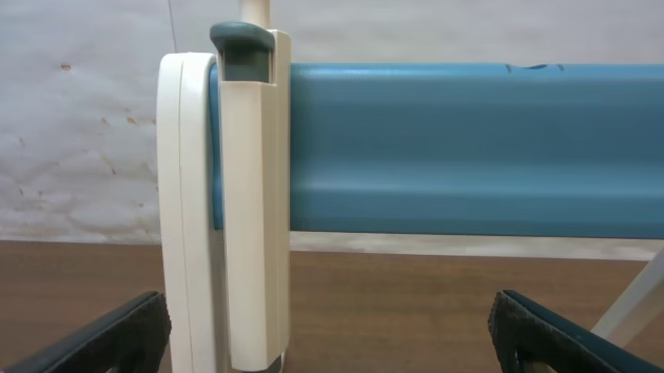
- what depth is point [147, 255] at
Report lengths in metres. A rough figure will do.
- 0.49 m
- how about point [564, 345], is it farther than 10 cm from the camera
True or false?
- false
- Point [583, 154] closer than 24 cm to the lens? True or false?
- true
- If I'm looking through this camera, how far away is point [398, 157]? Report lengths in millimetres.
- 146 mm
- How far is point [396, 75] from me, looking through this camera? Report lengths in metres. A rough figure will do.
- 0.14 m
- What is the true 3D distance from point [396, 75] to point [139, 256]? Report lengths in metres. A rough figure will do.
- 0.48 m
